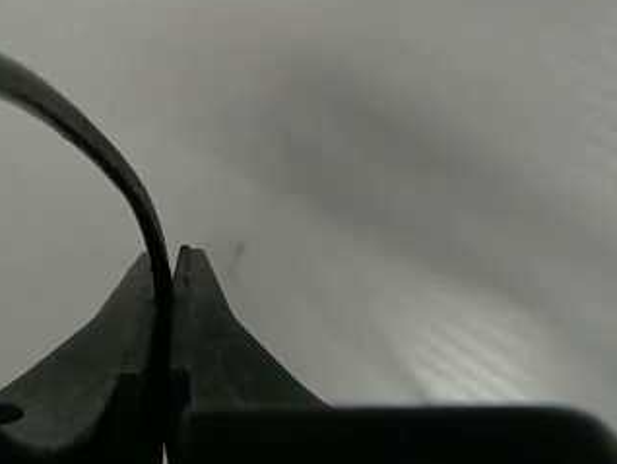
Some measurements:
(1) Checking: how far is pixel column 160, row 202 from my camera right now, in inches? Just the number.
Solution: 8.0
(2) Find which of pixel column 420, row 179 and pixel column 226, row 385 lies farther from the camera.
Solution: pixel column 420, row 179
(3) Pixel column 293, row 354 is how far from pixel column 30, row 181, in inches? Just the number.
Solution: 3.6
(4) Which one is closer up, pixel column 30, row 181 or pixel column 513, row 86?
Solution: pixel column 513, row 86
(5) Tell me the distance from the viewpoint to pixel column 293, row 354. Measure in inches. Just the number.
Solution: 7.9
(6) Estimate the distance from the camera to pixel column 315, row 315. Measure in inches. Just the number.
Solution: 7.8
